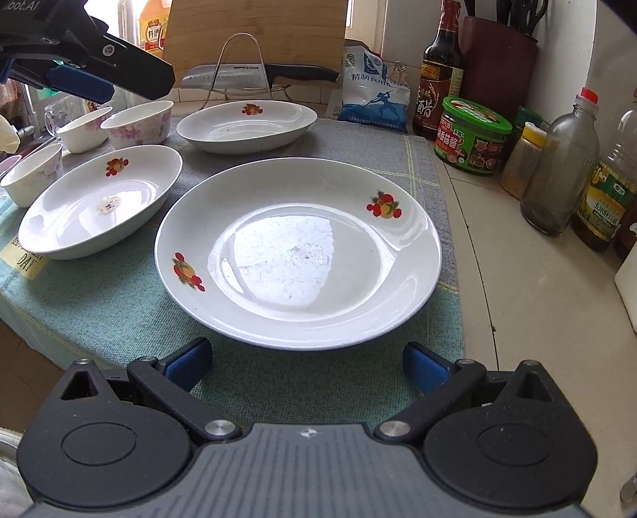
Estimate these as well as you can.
(1) Locate the cloth-covered worktop with one point.
Solution: 120,310
